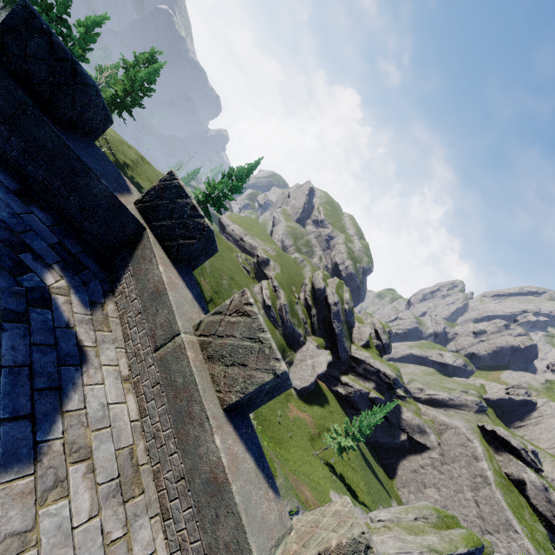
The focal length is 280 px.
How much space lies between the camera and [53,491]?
8.58ft

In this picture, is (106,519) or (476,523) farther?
(476,523)

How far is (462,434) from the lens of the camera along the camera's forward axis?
52375mm

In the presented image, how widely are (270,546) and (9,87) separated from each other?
275 inches

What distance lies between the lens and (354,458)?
44656 millimetres

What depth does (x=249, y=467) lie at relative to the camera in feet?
11.3

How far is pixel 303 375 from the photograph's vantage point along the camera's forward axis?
5009 centimetres

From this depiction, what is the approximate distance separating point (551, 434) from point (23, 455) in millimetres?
95413

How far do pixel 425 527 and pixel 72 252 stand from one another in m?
25.8

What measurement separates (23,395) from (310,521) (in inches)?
148

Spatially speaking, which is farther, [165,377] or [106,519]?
[165,377]

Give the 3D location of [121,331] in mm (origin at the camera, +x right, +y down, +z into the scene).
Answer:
(-2476, 862, 4414)

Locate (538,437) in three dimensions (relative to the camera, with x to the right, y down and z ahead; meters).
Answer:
(60.42, 36.97, 64.12)

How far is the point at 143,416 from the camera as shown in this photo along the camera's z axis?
3.77 m

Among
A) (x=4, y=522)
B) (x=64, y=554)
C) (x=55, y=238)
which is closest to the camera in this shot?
(x=4, y=522)

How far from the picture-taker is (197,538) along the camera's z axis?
301 centimetres

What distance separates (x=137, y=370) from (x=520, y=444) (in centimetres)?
6981

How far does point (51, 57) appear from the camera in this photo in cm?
415

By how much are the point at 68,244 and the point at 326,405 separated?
177 feet

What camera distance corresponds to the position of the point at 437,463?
170 feet

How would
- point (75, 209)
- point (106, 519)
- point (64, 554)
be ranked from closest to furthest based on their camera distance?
1. point (64, 554)
2. point (106, 519)
3. point (75, 209)

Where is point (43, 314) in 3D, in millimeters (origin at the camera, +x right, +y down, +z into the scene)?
(-2972, 469, 3529)

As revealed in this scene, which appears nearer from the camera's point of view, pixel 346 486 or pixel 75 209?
pixel 75 209
